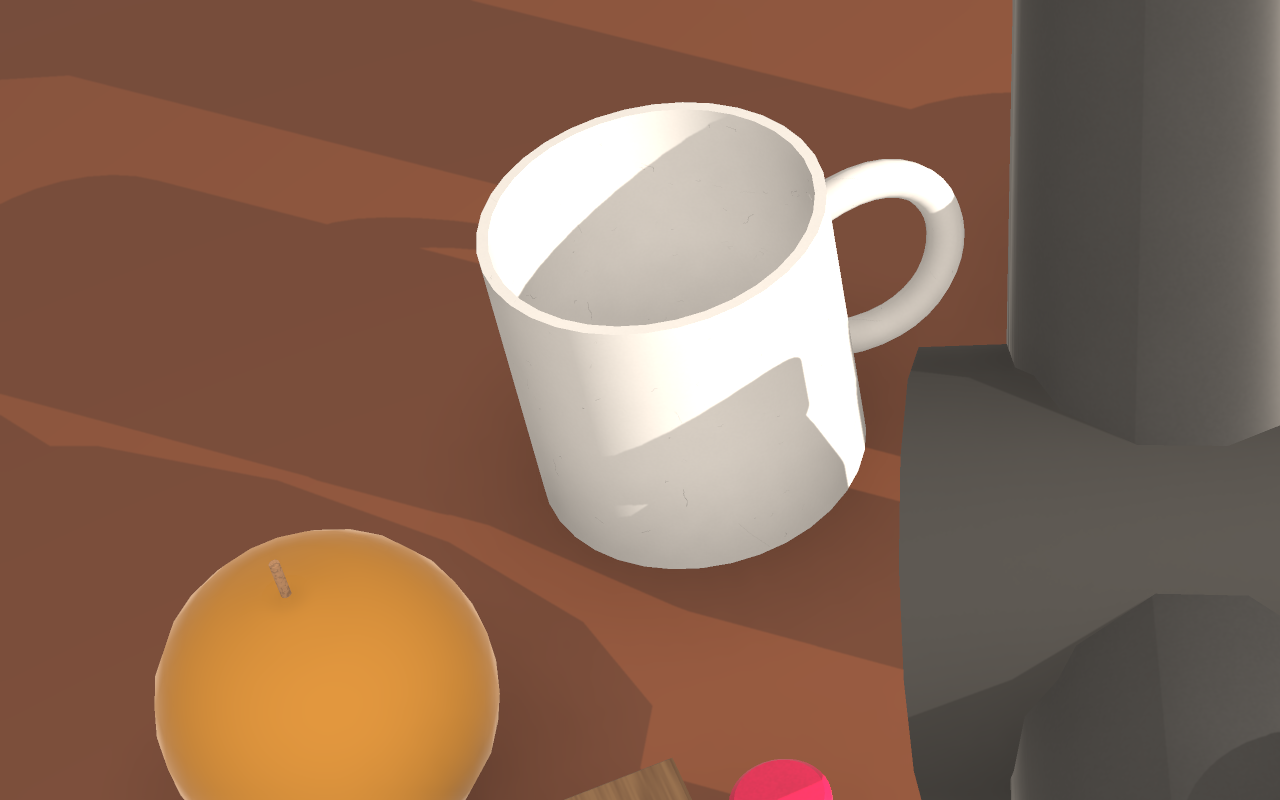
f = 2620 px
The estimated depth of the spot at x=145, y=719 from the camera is 26.6 in.
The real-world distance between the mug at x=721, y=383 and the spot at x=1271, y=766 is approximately 9.5 in.
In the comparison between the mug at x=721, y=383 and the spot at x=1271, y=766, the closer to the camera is the spot at x=1271, y=766.
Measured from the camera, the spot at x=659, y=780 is 22.9 in away.
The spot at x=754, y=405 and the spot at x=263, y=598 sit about 5.2 in from each other.
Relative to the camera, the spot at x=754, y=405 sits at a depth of 25.5 in.
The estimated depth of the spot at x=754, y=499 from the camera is 26.2 in.
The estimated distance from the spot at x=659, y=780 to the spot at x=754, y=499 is 4.2 in.
